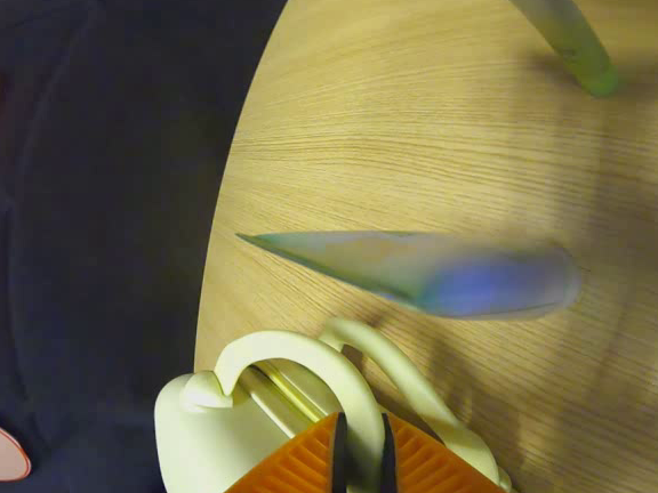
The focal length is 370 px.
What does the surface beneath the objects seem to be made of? The surface seems to be made of light-coloured wood or a wood-effect laminate.
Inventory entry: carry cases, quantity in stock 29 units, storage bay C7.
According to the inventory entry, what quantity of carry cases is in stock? 29 units
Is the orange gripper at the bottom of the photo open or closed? The gripper appears to be closed around a pale handle.
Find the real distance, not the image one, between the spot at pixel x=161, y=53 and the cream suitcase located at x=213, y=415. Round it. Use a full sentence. Between the spot at pixel x=161, y=53 and the cream suitcase located at x=213, y=415, the distance is 48 centimeters.
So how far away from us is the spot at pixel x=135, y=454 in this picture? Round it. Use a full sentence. The distance between the lens and the spot at pixel x=135, y=454 is 60 centimeters.
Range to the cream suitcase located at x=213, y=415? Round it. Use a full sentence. Along the camera's viewing axis, the cream suitcase located at x=213, y=415 is 19 centimeters out.
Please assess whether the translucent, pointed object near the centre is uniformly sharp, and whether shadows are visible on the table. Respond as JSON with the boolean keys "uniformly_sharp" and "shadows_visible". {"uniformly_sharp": false, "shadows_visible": true}
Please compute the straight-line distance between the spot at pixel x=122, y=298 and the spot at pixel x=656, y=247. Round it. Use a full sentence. Between the spot at pixel x=122, y=298 and the spot at pixel x=656, y=247, the distance is 67 centimeters.
